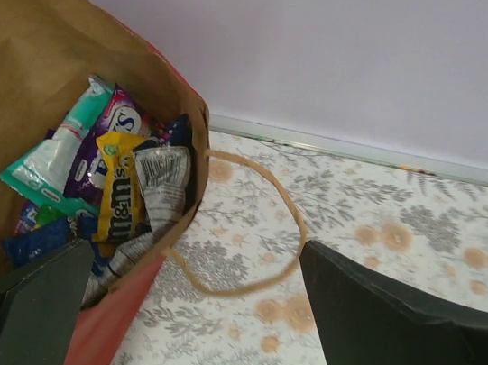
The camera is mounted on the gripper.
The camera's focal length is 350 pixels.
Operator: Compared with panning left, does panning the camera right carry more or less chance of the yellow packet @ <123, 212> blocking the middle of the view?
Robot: Less
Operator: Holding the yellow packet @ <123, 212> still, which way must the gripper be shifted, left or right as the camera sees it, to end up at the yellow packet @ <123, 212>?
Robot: Left
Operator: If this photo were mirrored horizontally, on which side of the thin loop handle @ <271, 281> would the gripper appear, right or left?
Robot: Right
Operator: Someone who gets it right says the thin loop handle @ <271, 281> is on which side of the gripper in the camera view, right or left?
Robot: Right
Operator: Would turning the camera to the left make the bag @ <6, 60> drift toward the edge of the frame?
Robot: No
